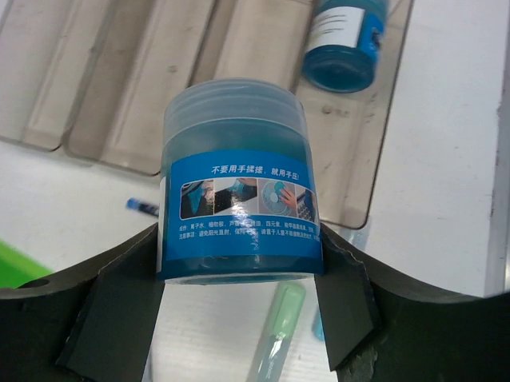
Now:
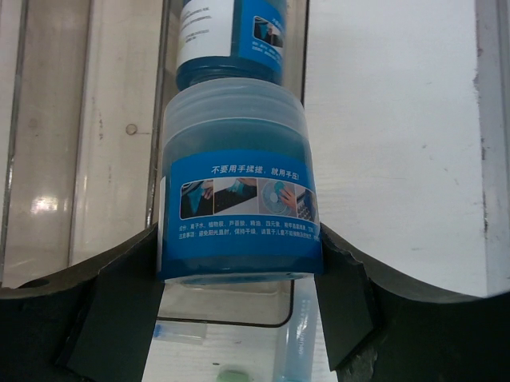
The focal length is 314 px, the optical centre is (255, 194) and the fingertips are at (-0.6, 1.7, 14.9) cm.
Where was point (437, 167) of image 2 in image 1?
[463, 163]
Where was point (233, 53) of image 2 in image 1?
[357, 46]
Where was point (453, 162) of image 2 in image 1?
[475, 162]
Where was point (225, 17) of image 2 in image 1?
[356, 23]
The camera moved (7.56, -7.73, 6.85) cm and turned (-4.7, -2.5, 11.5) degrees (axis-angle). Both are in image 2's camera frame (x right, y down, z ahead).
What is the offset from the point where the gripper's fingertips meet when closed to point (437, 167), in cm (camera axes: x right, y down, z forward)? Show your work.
Same point in image 1: (463, 163)
Lens distortion: small
With the camera's turn undone = (463, 163) rotated by (4.7, 2.5, -11.5) degrees = (473, 91)
Disparity in y = 91 - 167 = -76 px
Pixels from centre = 91 - 194 = -103 px
Depth = (focal length * move down - pixels from centre * move ahead) / disparity = (314 * (-7.73) - (-103) * 6.85) / (-76) = (-2427.22 - (-705.55)) / (-76) = -1721.67 / (-76) = 22.7 cm
Right of the camera ≈ 13.4 cm
Down from the camera ≈ -2.0 cm
Offset = (right, down, depth) - fingertips = (13.4, -2.0, 22.7) - (-0.6, 1.7, 14.9) = (14.0, -3.7, 7.8) cm
Between the fingers? no
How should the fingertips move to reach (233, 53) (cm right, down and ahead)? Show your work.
Same point in image 1: (357, 46)
Lens distortion: small
With the camera's turn undone = (357, 46) rotated by (4.7, 2.5, -11.5) degrees = (341, -9)
Disparity in x = 341 - 233 = 108 px
Pixels from centre = 341 - 255 = 86 px
Depth = (focal length * move right - pixels from centre * move ahead) / disparity = (314 * 7.56 - 86 * 6.85) / 108 = (2373.84 - 589.1) / 108 = 1784.74 / 108 = 16.5 cm
Right of the camera = (x - centre x) * depth / focal length = (233 - 255) * 16.5 / 314 = -1.2 cm
Down from the camera = (y - centre y) * depth / focal length = (53 - 194) * 16.5 / 314 = -7.4 cm
Offset = (right, down, depth) - fingertips = (-1.2, -7.4, 16.5) - (-0.6, 1.7, 14.9) = (-0.6, -9.1, 1.6) cm
Between the fingers? no
